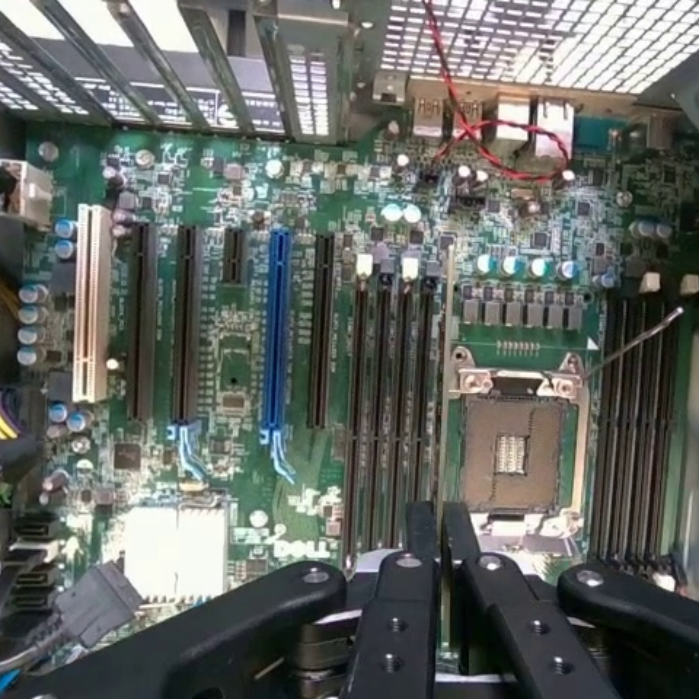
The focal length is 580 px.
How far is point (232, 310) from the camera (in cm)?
26.4
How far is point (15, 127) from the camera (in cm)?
24.8
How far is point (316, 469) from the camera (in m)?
0.272
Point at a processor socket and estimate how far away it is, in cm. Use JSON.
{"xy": [510, 453], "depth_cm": 28.0}
